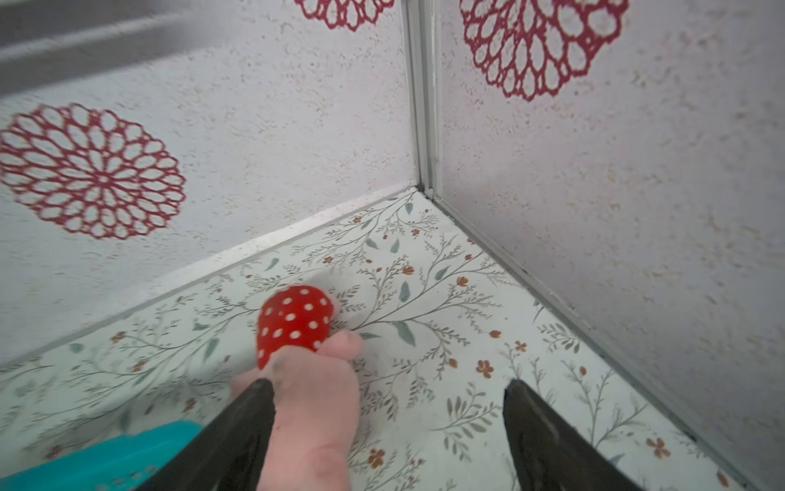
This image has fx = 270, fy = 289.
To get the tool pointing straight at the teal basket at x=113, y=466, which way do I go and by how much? 17.5 cm left and 11.2 cm down.
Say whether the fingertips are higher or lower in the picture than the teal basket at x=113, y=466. Higher.
